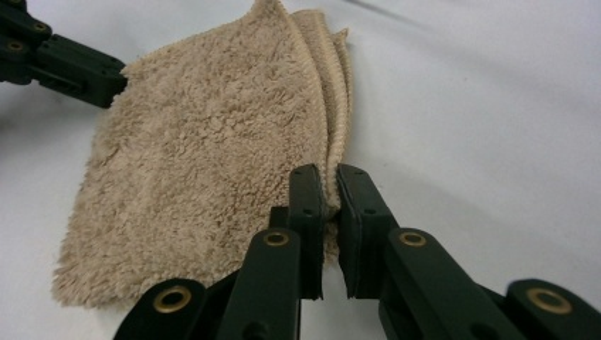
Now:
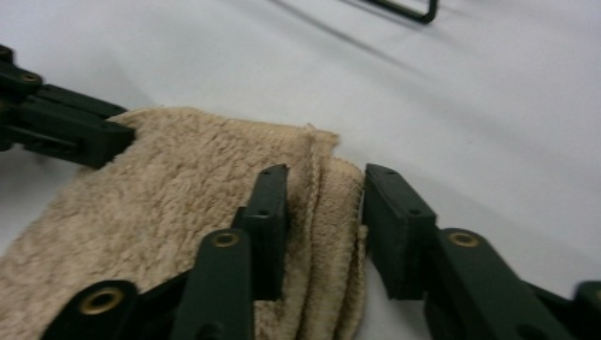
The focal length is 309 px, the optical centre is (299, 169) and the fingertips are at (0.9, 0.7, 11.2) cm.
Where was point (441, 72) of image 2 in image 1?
[440, 23]
